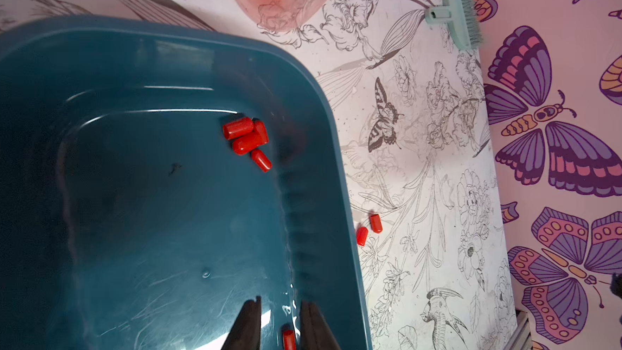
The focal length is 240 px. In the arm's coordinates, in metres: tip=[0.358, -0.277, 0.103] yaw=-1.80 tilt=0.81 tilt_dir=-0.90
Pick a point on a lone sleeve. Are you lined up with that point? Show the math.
Lone sleeve: pixel (288, 343)
Where the gripper would land, going straight down: (214, 273)
Error right in the image ≈ 0.062 m
Error up in the image ≈ -0.057 m
Image right, in the arm's axes = (cos(yaw), sin(yaw)) = (cos(-1.80), sin(-1.80)) = (-0.227, -0.974)
Image up, in the arm's axes = (-sin(yaw), cos(yaw)) = (0.974, -0.227)
Move = error right × image right + error up × image up = 0.062 × (-0.227, -0.974) + (-0.057) × (0.974, -0.227) = (-0.070, -0.047) m
New position = tip + move = (0.358, -0.277) + (-0.070, -0.047) = (0.288, -0.324) m
Length of the move = √((-0.070)² + (-0.047)²) = 0.084 m
Lined up (within 0.02 m)? 0.084 ≥ 0.02, so no
